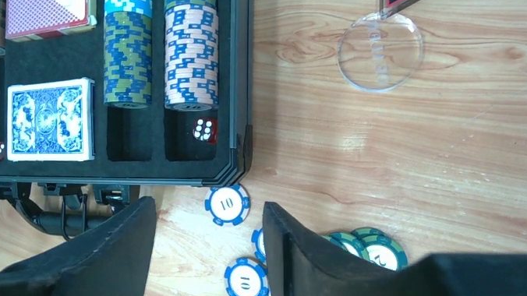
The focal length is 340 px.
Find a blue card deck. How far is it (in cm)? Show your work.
Pixel: (48, 111)
Opposite edges: (49, 82), (49, 160)
Size in the image = 160 - 82 = 78 px
True size ~ 6.5 cm
Distance = focal length * true size / size in the image = 340 * 6.5 / 78 = 28.3 cm
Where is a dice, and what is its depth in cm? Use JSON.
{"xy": [204, 129], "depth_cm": 24.5}
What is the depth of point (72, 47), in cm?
27.8
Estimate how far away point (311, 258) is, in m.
0.080
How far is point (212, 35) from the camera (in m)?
0.231
